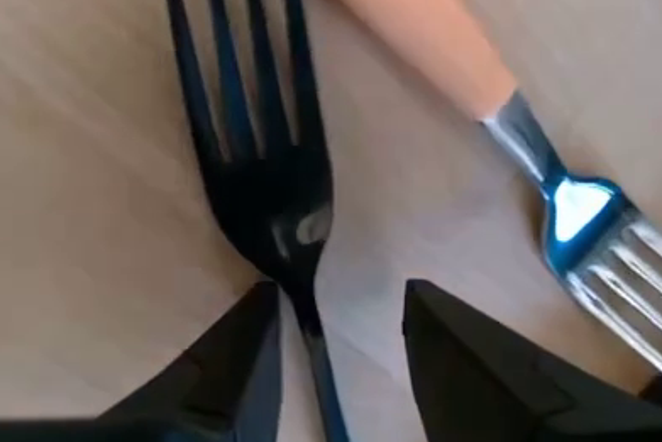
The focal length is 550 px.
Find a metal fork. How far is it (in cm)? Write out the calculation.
Location: (596, 222)
Opposite edges: (575, 299), (647, 221)
Size in the image = √((647 − 575)² + (299 − 221)²) = 106 px
Physical size ≈ 2.4 cm
Depth = focal length × physical size ÷ size in the image = 550 × 2.4 ÷ 106 = 12.5 cm
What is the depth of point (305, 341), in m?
0.112
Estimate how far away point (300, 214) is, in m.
0.104
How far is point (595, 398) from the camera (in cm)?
6.2
